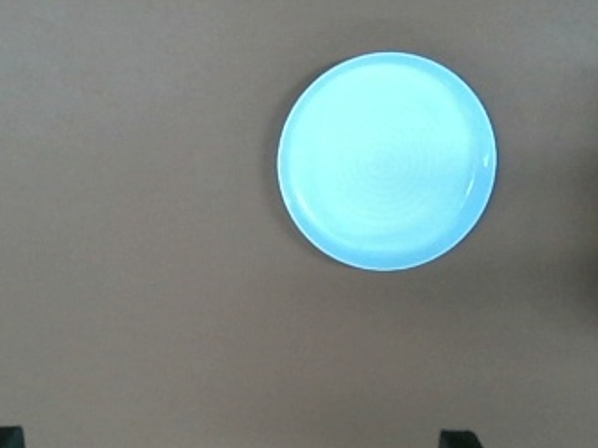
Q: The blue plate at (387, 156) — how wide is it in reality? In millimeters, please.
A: 186 mm
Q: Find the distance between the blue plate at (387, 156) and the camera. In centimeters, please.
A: 60.7 cm
